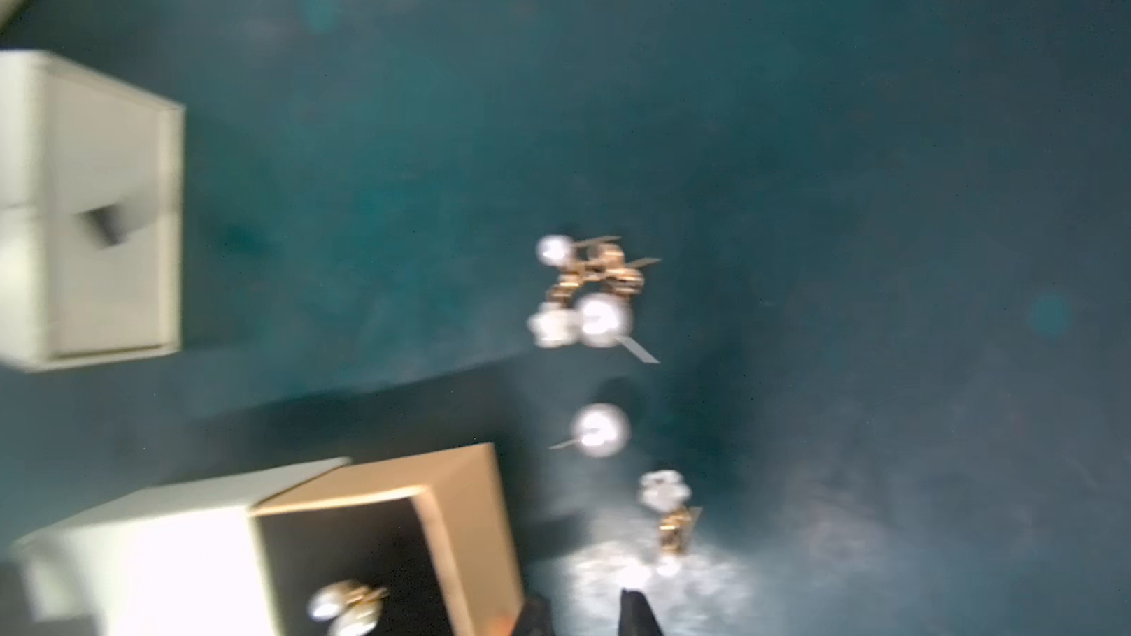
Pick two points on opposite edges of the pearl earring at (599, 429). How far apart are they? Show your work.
Physical size ≈ 1.9 cm
Opposite edges: (571, 424), (629, 436)
Apparent size = √((629 - 571)² + (436 - 424)²) = 59 px
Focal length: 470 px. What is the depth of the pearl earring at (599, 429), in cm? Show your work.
Depth = focal length × physical size / apparent size = 470 × 1.9 / 59 = 15.1 cm
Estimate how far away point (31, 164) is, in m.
0.141
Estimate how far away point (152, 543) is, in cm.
14.7
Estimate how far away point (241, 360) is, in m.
0.173
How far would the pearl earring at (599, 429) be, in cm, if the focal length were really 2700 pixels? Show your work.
Depth = focal length × physical size / apparent size = 2700 × 1.9 / 59 = 86.9 cm
